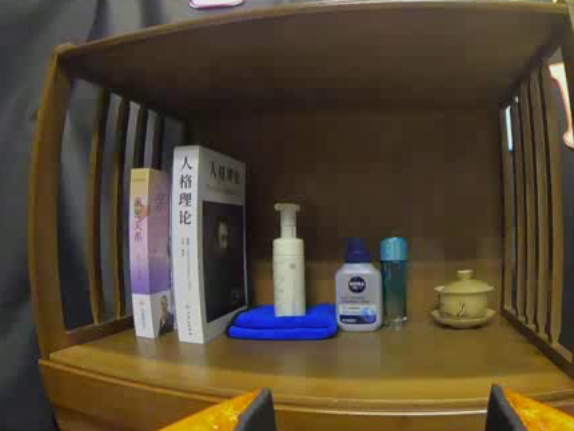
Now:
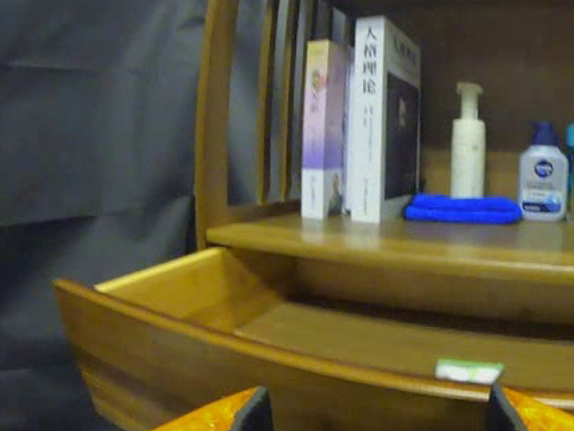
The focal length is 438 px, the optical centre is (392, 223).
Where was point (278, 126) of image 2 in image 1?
[108, 245]
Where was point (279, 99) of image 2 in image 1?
[109, 218]
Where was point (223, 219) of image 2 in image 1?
[62, 341]
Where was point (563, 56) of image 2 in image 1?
[383, 162]
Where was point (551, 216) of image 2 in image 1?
[368, 327]
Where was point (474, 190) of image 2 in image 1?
[295, 304]
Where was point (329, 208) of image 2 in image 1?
[159, 327]
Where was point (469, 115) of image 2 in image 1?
[287, 234]
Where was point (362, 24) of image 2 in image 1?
[179, 153]
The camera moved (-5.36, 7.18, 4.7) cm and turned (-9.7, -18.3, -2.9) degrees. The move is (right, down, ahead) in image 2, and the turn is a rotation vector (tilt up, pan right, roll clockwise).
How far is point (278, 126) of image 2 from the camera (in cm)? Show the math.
Match in image 1: (108, 245)
Lens distortion: too large to triangulate
Depth ≈ 53.2 cm
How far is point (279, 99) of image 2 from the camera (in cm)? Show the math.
Match in image 1: (109, 218)
Lens distortion: too large to triangulate
Depth ≈ 52.5 cm
